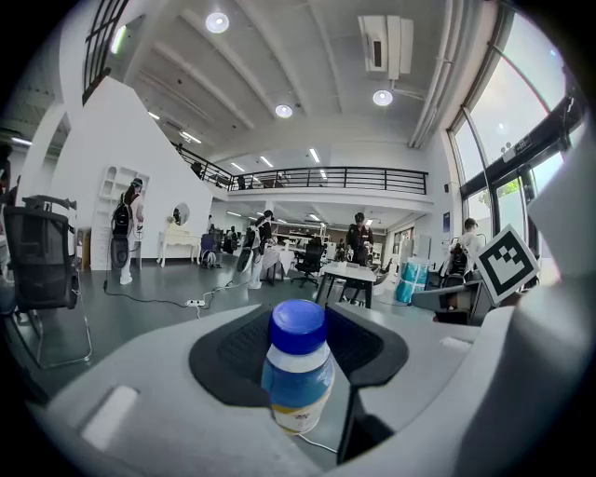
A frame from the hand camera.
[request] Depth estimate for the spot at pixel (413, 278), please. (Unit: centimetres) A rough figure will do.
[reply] 250 centimetres
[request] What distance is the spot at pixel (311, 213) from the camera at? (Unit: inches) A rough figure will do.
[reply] 261 inches
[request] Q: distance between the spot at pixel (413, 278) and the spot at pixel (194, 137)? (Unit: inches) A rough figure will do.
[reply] 422 inches
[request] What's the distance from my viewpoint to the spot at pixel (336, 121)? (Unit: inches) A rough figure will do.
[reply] 179 inches
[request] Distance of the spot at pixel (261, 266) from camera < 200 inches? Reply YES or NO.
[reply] YES
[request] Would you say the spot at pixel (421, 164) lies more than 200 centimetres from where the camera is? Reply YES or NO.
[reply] YES
